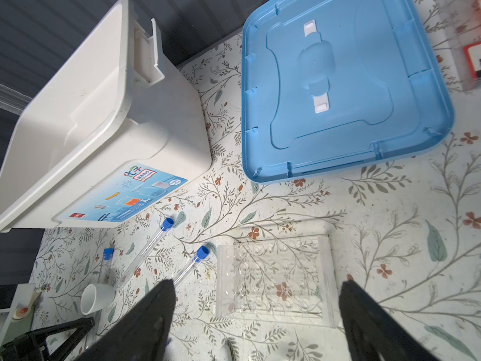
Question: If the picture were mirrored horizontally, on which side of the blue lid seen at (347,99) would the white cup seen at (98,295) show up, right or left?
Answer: Right.

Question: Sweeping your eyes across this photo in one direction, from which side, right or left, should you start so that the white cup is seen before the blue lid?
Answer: Left.

